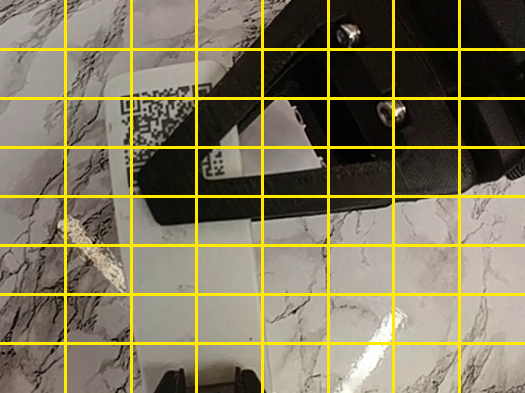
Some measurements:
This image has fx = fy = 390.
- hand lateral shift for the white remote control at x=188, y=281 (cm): left by 0.6
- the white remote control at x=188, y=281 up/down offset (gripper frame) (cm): up by 2.6
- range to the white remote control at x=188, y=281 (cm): 9.5
